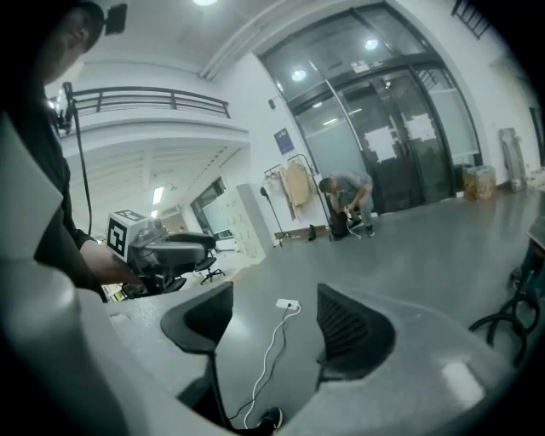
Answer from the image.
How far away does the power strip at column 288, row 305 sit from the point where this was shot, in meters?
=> 1.042 meters
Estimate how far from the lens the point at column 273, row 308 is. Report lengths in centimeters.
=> 111.9 centimeters
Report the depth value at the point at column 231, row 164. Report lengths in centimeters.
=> 304.2 centimeters
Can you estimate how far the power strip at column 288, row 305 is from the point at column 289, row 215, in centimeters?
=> 189.3 centimeters
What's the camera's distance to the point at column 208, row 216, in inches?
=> 199.1 inches
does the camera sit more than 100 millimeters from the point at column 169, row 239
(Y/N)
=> Y
